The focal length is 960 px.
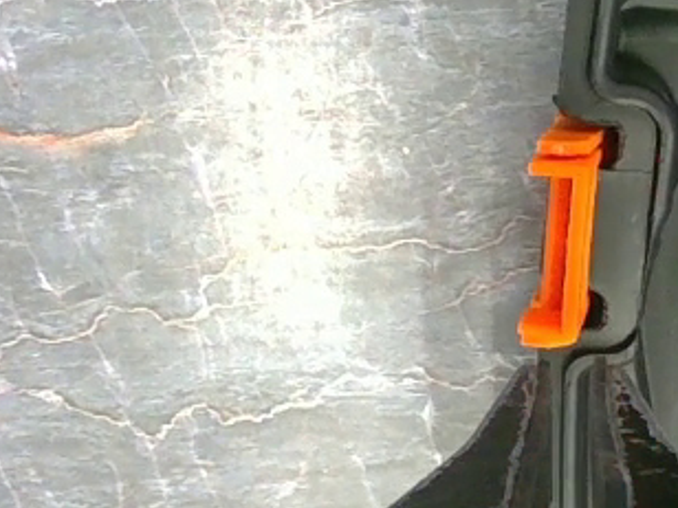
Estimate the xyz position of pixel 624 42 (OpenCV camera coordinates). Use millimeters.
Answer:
(56, -42, 182)

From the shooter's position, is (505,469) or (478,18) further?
(478,18)

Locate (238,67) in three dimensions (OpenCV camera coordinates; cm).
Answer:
(-1.8, -3.8, 20.4)

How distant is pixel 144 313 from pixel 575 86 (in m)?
0.11

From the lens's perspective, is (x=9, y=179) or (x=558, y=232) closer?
(x=558, y=232)

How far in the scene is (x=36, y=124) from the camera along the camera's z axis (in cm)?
21.5

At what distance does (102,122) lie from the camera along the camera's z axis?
0.696 feet

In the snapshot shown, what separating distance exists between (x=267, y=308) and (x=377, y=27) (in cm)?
6.5

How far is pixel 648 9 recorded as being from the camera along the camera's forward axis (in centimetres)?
17.9

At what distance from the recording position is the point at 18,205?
22.0 cm

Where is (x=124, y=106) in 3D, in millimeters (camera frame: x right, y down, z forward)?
(-41, -30, 210)

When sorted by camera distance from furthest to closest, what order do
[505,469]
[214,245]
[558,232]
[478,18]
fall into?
[214,245] → [478,18] → [558,232] → [505,469]

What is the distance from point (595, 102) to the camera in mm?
167

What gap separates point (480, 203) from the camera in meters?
0.20

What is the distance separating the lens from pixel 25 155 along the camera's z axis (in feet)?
0.71

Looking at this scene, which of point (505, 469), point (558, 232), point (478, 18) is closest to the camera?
point (505, 469)

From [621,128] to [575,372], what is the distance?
0.05 m

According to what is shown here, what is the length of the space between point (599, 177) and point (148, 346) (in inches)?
4.29

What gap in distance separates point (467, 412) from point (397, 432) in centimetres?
1.7

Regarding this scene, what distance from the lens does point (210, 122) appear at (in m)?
0.21

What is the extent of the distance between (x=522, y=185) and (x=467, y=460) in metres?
0.11

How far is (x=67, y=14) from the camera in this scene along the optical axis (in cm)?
20.8

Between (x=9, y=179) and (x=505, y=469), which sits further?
(x=9, y=179)
